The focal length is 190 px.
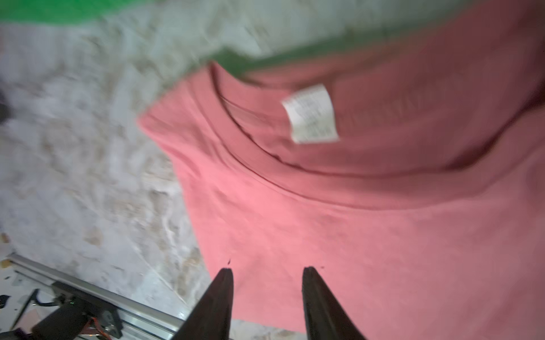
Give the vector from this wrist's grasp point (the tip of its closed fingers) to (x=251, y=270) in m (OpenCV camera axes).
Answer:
(-0.016, 0.038, 0.082)

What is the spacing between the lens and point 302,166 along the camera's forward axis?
13.9 cm

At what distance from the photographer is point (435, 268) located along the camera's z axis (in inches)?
4.99

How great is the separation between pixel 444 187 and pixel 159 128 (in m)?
0.21

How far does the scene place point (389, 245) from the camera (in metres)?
0.13

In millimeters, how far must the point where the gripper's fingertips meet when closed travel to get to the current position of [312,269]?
22

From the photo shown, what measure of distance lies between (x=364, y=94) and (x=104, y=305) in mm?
510

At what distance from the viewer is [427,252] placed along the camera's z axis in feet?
0.41

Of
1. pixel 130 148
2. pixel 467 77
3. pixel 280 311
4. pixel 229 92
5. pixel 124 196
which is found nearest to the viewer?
pixel 467 77

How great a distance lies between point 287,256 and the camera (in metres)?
0.16

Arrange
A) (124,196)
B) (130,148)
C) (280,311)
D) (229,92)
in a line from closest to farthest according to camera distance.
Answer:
1. (229,92)
2. (280,311)
3. (130,148)
4. (124,196)

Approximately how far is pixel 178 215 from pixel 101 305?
0.996 feet

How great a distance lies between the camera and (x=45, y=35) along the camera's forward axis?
0.703 feet

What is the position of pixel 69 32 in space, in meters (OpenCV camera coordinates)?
(-0.211, -0.135, 0.201)

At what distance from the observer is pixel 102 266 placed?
1.059 ft

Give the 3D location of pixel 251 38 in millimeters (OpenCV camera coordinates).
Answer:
(-13, -89, 139)

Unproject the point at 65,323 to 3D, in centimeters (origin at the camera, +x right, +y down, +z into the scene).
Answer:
(-37.1, 26.3, 34.7)

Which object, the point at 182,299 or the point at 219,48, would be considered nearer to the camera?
the point at 219,48

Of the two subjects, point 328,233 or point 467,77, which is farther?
point 328,233

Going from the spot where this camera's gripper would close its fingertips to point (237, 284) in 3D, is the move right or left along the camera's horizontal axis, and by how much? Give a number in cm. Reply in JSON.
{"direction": "left", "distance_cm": 3.1}

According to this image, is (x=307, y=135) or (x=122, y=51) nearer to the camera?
(x=307, y=135)

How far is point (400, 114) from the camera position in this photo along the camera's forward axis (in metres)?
0.12

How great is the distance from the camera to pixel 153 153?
0.679 ft

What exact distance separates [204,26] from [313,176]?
0.453ft

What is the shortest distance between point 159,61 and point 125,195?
16.6 centimetres

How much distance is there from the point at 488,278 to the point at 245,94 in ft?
0.64

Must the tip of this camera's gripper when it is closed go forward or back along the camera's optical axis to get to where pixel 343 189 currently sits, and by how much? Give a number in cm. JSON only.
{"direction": "forward", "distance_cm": 3.6}
